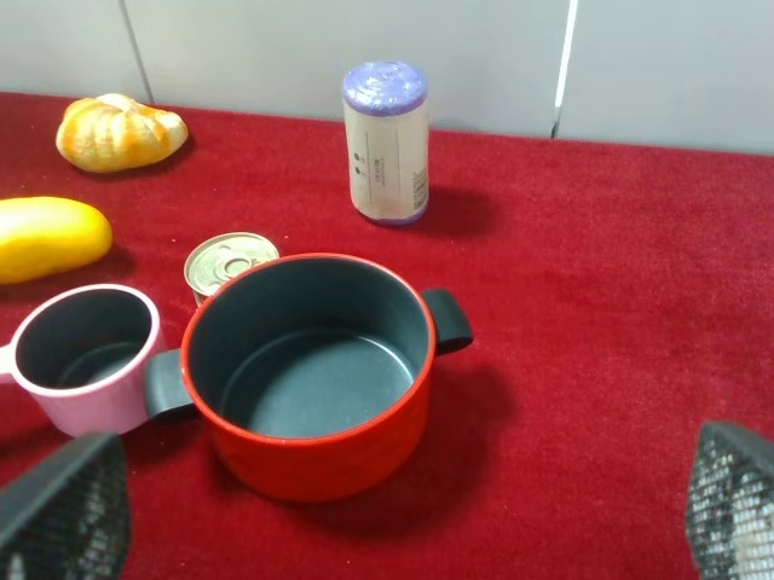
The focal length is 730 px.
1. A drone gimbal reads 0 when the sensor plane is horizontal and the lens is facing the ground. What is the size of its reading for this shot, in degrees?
45
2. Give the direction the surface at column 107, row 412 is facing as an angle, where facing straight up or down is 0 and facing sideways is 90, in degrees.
86
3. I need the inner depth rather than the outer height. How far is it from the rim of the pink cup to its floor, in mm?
53
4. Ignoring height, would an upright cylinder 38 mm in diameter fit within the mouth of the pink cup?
yep
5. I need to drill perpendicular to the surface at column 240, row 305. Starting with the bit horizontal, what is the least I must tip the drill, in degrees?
4
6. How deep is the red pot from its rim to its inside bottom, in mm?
66
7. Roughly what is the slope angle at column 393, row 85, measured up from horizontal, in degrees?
6
